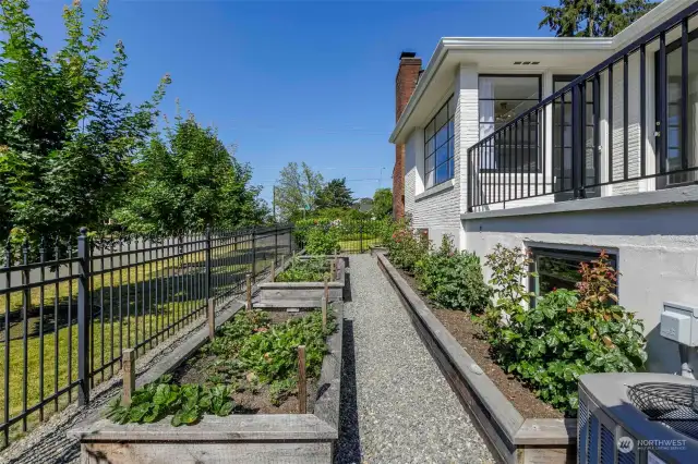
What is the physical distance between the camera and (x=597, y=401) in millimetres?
1544

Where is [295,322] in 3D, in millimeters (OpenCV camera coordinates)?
(-697, 1175, 4730)

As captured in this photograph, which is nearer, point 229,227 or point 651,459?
point 651,459

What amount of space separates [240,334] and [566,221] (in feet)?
12.0

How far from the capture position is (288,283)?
20.4ft

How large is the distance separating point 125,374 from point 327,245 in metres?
9.16

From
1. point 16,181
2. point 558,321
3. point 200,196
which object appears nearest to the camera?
point 558,321

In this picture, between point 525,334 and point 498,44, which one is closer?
point 525,334

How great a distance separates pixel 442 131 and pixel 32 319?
9.13 m

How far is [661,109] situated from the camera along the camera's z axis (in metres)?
2.50

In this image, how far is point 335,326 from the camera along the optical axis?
4.40 meters

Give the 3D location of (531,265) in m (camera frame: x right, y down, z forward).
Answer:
(2.22, 0.40, 4.46)

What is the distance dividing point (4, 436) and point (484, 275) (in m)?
5.42

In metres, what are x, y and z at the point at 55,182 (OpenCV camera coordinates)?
(-4.30, -0.73, 5.36)

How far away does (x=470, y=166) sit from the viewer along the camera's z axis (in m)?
6.18

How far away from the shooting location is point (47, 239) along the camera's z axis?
566 centimetres

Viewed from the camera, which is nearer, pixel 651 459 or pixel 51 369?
pixel 651 459

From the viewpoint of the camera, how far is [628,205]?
2568 millimetres

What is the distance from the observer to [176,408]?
7.83ft

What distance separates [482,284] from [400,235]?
15.8 feet

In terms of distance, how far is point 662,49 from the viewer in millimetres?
2572

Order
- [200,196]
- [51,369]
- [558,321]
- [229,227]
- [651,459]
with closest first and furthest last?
[651,459]
[558,321]
[51,369]
[200,196]
[229,227]

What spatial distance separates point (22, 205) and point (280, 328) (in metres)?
4.14
